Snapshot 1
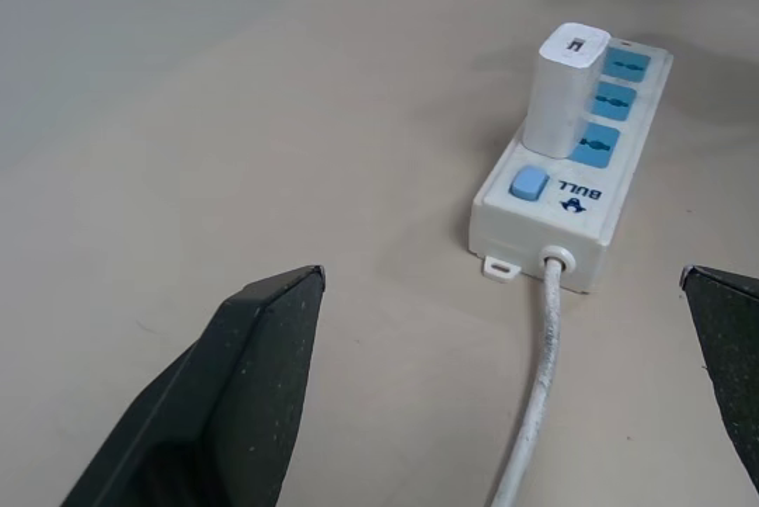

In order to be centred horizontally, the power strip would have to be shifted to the left.
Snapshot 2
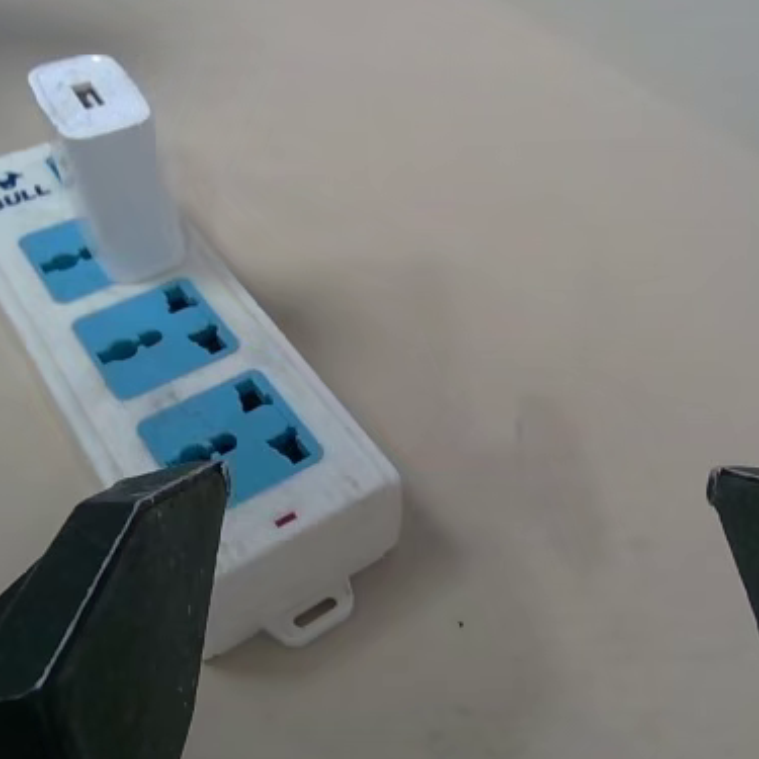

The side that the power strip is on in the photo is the left.
